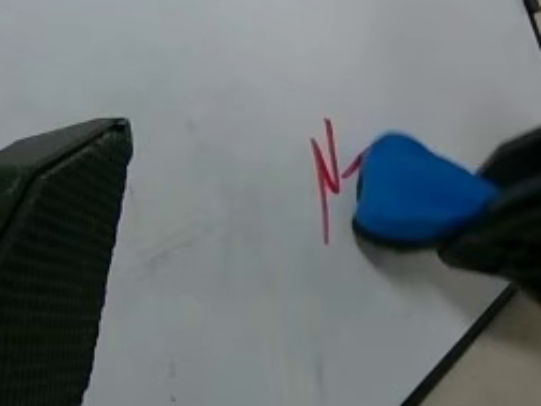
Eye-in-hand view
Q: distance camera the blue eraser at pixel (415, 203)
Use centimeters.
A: The depth is 24.2 cm.
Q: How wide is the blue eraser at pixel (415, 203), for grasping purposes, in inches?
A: 1.2 in
